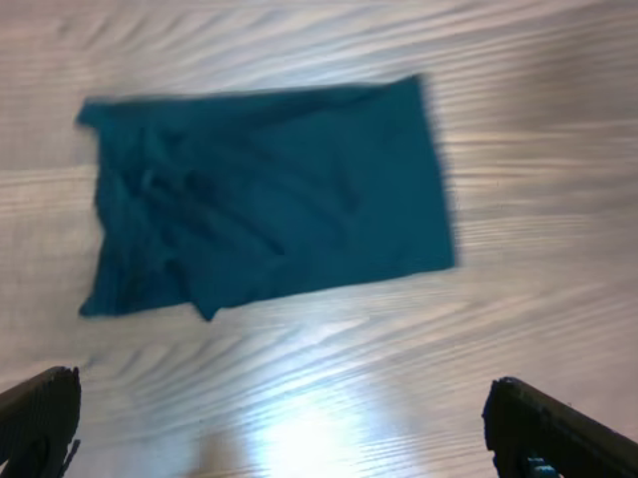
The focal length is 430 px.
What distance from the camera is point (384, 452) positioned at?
1.376 ft

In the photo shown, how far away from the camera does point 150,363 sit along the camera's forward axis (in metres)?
0.37

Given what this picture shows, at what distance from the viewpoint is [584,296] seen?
455mm

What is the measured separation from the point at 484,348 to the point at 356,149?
0.761 feet

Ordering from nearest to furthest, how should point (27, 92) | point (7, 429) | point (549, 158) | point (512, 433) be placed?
point (7, 429), point (512, 433), point (27, 92), point (549, 158)

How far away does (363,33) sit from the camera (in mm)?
393

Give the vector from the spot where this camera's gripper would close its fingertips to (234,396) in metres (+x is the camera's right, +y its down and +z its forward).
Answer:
(-0.068, 0.109, 0.291)

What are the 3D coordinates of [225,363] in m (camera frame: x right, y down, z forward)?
(-0.085, 0.112, 0.382)

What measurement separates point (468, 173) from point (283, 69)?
0.648 feet

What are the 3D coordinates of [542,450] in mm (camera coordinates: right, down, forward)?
(40, 38, 79)

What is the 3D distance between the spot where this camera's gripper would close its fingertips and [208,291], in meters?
0.29

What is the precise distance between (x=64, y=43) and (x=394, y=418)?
446 millimetres

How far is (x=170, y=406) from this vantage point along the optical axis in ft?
1.23

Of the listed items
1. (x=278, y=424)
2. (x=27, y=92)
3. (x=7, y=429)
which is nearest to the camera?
(x=7, y=429)

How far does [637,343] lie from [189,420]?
0.46 m

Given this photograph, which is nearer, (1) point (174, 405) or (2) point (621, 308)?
(1) point (174, 405)

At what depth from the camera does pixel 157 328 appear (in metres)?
0.37

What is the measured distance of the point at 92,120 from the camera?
1.118 feet

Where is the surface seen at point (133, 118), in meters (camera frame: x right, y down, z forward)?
(-0.153, -0.099, 0.345)

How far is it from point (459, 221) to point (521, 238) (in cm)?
6.8

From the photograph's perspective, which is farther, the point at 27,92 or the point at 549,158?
the point at 549,158

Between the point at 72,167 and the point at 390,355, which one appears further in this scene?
the point at 390,355

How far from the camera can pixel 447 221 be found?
0.42 metres

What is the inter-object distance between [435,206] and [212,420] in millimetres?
283

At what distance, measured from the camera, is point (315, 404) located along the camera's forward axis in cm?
40.2

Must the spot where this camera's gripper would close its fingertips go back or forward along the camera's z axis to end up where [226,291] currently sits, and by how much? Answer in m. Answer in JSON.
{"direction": "forward", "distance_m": 0.279}

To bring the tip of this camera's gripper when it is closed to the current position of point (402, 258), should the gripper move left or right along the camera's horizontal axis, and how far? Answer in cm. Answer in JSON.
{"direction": "right", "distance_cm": 8.4}
